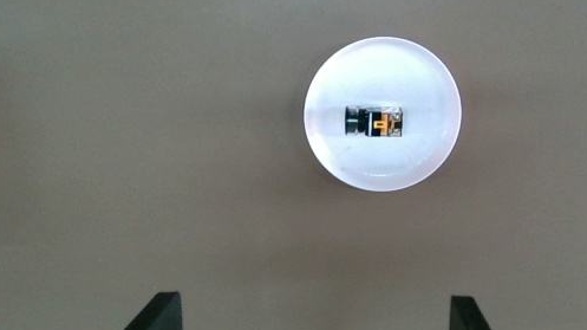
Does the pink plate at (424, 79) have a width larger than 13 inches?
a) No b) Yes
a) No
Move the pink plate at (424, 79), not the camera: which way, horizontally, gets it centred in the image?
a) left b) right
a) left
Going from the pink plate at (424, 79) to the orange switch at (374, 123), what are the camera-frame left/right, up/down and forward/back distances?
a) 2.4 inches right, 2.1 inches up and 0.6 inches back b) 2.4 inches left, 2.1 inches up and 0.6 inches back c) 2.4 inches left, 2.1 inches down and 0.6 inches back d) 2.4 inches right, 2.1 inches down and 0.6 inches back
c) 2.4 inches left, 2.1 inches down and 0.6 inches back
